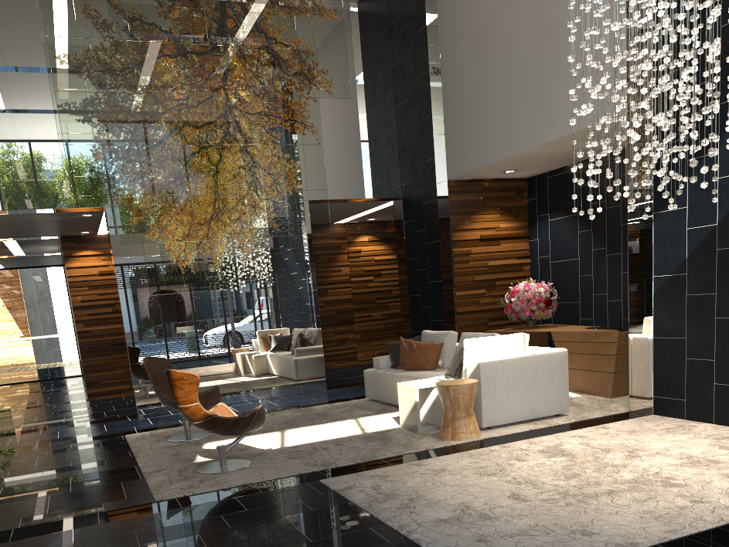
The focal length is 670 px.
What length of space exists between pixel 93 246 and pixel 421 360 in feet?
21.8

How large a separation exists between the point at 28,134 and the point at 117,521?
6.13m

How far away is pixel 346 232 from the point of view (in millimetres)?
13599

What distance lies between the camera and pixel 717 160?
227 inches

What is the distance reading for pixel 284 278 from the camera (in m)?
9.99

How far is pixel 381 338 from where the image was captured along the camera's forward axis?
13761 millimetres

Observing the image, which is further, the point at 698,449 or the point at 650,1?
the point at 698,449

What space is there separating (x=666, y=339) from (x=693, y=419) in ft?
2.53

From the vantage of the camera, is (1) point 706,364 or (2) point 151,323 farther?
(2) point 151,323

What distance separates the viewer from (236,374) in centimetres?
959

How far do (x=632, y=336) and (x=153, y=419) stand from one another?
6011 millimetres

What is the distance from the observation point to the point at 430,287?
10.1 m

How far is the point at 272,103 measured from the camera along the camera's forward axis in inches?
360

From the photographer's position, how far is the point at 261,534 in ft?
12.5

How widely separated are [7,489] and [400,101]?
25.2 feet

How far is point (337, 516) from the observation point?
4028 mm

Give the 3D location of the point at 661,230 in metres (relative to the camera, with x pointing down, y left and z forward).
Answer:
(-0.36, -2.66, 6.27)

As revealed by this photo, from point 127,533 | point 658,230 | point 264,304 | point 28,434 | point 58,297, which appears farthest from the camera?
point 58,297

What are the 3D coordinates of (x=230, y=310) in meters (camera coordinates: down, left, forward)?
(0.52, 1.91, 9.63)

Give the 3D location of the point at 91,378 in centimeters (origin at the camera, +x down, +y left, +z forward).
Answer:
(180, 478, 1150)

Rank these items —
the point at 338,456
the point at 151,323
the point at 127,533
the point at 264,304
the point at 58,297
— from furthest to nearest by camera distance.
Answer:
the point at 58,297, the point at 264,304, the point at 151,323, the point at 338,456, the point at 127,533

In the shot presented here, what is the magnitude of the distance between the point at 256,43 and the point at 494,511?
7.04 m

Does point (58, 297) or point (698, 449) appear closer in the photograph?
point (698, 449)
